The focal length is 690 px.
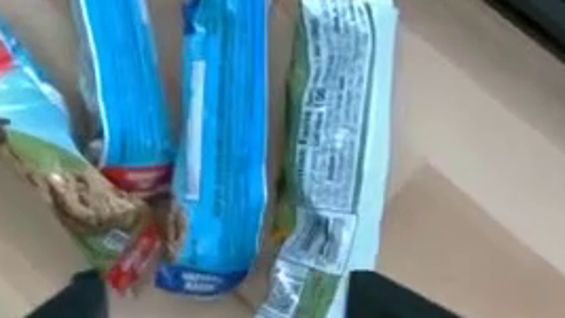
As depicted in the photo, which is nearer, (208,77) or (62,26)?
(208,77)

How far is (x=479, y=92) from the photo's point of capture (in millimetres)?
242

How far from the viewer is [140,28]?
0.23 m

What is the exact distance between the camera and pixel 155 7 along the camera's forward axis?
0.25 meters

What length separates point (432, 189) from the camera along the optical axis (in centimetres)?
23.9

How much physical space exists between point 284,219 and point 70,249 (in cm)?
7.8

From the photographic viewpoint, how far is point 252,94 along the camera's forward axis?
0.23 metres

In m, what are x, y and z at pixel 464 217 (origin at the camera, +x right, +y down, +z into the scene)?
(0.059, 0.019, 0.238)

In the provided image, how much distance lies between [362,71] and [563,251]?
8.7 centimetres

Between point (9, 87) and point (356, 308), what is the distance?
0.17 metres

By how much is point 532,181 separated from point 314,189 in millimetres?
73

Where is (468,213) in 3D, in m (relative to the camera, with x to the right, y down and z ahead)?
(0.060, 0.018, 0.238)

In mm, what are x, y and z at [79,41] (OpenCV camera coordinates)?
(-69, -40, 228)

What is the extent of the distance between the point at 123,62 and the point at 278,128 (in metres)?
0.06

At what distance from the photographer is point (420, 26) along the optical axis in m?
0.24

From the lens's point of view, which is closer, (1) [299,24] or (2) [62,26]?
(1) [299,24]

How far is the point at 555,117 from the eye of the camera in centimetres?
24.0

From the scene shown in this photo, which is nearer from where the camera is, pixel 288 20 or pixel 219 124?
pixel 219 124

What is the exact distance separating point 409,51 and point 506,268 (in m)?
0.08

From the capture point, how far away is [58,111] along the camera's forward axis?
228mm

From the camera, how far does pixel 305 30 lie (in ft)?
0.74
